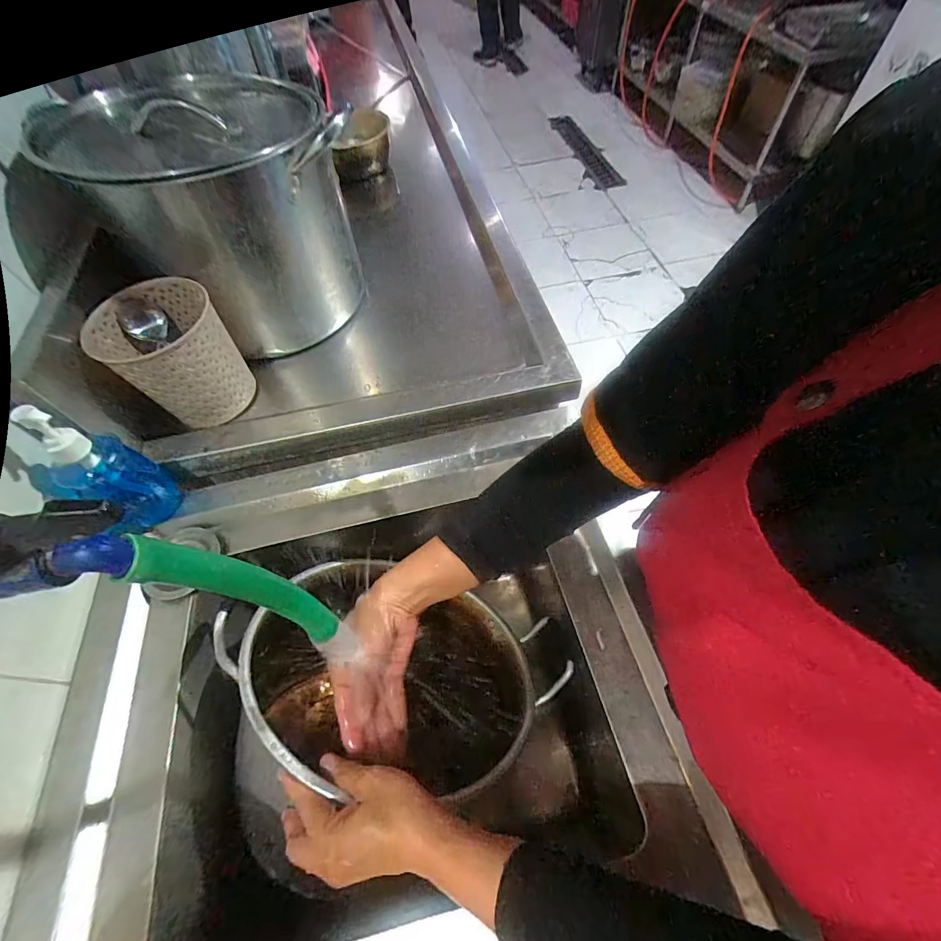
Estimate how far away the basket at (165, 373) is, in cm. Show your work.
Endpoints: (107, 299), (252, 402)
Real span ≈ 22.5 cm
Apparent span = √((252 − 107)² + (402 − 299)²) = 178 px
Focal length ≈ 430 px
Depth = focal length × real span ÷ apparent span = 430 × 22.5 ÷ 178 = 54.4 cm
